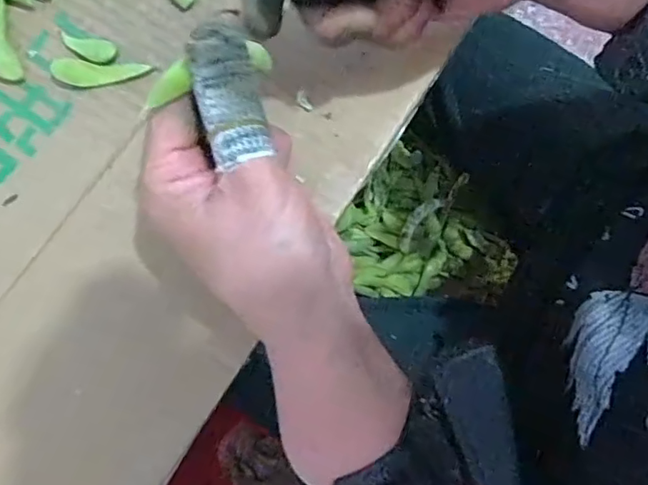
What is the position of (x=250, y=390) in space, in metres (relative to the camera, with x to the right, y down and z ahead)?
(-0.035, 0.070, 0.281)

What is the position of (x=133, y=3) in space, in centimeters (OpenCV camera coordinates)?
(-10.7, -13.5, 31.0)

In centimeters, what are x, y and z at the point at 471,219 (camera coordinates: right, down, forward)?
(14.8, -2.4, 55.7)

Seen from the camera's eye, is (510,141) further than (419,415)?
Yes

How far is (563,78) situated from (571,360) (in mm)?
280

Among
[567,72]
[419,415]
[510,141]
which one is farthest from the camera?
[510,141]

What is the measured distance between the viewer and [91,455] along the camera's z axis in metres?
0.269

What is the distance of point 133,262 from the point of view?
28.8 cm

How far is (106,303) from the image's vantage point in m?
0.284

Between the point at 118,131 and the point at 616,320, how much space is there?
271 mm

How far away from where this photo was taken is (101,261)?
28.7 centimetres

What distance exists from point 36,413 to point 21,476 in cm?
2.6

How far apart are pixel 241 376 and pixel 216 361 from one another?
0.046 feet

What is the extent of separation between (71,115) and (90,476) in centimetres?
17.9

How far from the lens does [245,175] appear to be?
0.693ft

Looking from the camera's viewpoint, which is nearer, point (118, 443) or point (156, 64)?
point (118, 443)

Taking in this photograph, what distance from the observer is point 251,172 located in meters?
0.212

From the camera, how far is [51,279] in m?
0.285

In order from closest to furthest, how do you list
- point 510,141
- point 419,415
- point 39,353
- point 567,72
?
point 419,415, point 39,353, point 567,72, point 510,141

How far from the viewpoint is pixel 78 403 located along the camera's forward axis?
273mm

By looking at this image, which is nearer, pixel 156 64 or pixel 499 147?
pixel 156 64

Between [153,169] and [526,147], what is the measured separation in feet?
1.248

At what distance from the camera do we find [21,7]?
1.014ft
